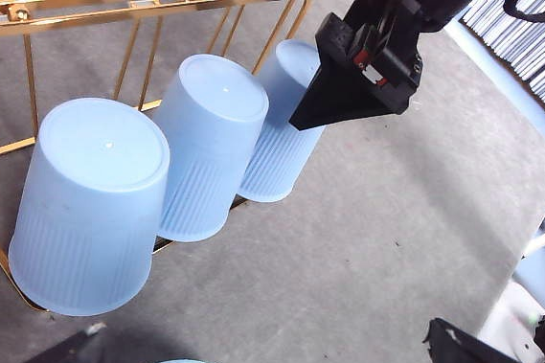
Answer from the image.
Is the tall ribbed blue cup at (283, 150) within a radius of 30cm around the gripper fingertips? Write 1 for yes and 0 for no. 1
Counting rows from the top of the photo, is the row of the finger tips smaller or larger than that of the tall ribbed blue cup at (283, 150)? larger
